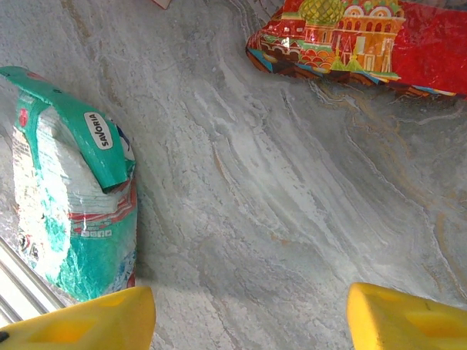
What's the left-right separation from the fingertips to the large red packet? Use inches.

Maybe 2.7 inches to the right.

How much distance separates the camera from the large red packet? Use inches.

I'd estimate 4.7 inches.

